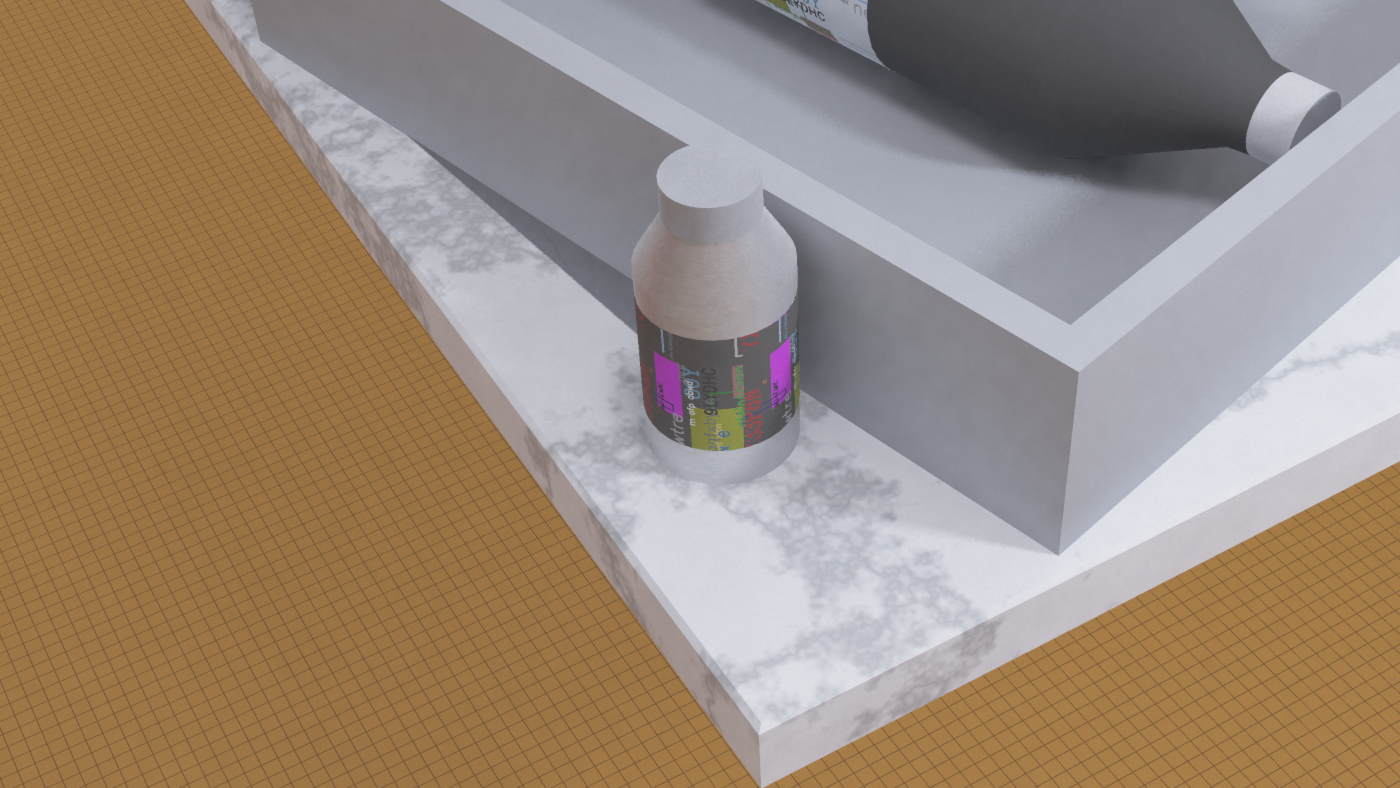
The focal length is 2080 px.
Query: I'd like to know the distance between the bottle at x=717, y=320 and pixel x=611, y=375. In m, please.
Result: 0.093 m
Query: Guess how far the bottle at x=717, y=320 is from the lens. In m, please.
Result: 0.593 m
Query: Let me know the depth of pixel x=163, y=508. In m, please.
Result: 1.791 m
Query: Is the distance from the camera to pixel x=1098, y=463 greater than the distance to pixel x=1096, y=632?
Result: No
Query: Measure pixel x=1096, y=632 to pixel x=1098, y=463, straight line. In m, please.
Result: 1.077 m
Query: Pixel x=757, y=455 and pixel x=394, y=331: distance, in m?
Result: 1.344 m
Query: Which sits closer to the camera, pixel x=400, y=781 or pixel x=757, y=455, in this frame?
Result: Pixel x=757, y=455
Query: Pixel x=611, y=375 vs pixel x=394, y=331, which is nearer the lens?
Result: Pixel x=611, y=375
